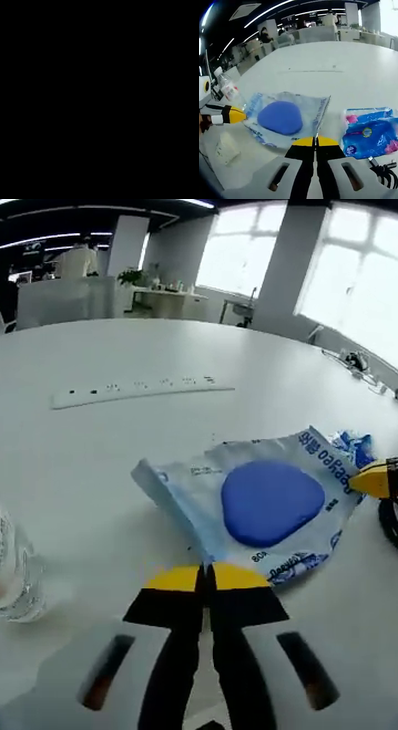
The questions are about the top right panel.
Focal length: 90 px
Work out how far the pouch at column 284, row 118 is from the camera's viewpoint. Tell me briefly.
I'd estimate 17.1 cm.

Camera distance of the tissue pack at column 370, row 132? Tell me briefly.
10.4 cm, roughly.

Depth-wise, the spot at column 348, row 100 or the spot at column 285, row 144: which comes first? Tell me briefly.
I'd say the spot at column 285, row 144.

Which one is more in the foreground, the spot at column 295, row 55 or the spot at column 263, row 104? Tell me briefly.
The spot at column 263, row 104 is closer.

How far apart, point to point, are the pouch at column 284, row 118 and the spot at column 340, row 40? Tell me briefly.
Looks like 298.5 cm.

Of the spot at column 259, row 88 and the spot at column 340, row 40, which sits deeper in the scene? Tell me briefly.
The spot at column 340, row 40, it's more distant.

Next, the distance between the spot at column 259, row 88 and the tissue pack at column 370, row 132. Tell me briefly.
Just about 38.6 cm.

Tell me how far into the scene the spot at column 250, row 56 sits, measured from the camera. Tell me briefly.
393.6 cm from the camera.

